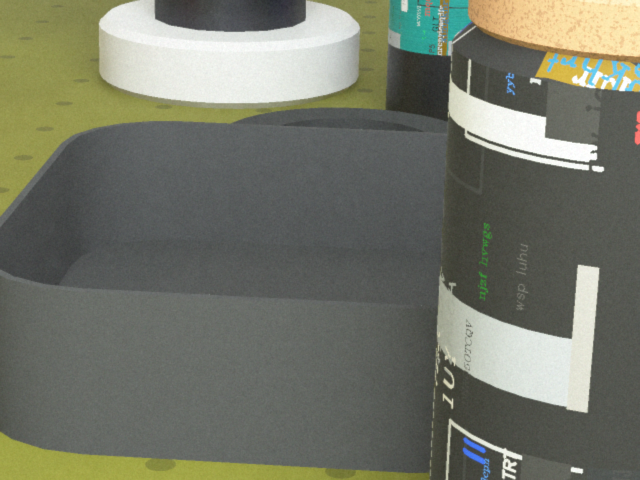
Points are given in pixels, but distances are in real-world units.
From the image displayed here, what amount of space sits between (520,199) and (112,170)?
0.961ft

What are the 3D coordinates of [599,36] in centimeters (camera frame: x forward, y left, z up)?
(37.6, -6.1, 4.5)

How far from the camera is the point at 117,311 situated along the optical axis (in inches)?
18.98

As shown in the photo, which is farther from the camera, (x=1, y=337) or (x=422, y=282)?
(x=422, y=282)

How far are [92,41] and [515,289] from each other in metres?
0.674

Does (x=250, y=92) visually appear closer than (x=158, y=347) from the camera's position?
No

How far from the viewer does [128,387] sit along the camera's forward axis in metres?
0.489

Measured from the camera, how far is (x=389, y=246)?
0.669 meters

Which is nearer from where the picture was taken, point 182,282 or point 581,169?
point 581,169

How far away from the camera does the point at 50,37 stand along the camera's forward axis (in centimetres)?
104.2

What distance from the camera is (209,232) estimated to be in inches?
26.50

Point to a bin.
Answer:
[222,347]

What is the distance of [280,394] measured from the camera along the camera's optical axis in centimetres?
48.7

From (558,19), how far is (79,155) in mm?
298

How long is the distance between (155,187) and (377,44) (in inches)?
15.97

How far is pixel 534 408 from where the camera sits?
404 millimetres

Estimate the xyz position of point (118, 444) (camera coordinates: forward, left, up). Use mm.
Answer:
(495, 58, -59)

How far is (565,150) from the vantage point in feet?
1.255
